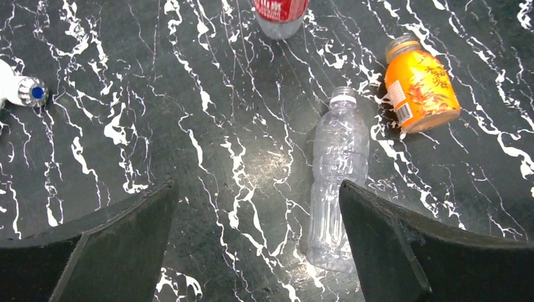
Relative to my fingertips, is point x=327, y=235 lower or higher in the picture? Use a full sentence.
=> In the picture, point x=327, y=235 appears lower than the fingertips.
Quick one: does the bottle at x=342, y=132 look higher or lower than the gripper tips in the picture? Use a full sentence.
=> The bottle at x=342, y=132 is higher in the picture.
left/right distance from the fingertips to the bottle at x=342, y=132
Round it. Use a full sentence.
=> The left/right displacement of the bottle at x=342, y=132 relative to the tool tip is 9 centimetres to the right.
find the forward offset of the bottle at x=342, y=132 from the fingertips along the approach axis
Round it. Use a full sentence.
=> The bottle at x=342, y=132 lies ahead of the gripper tips, along the gripper axis, by 13 centimetres.
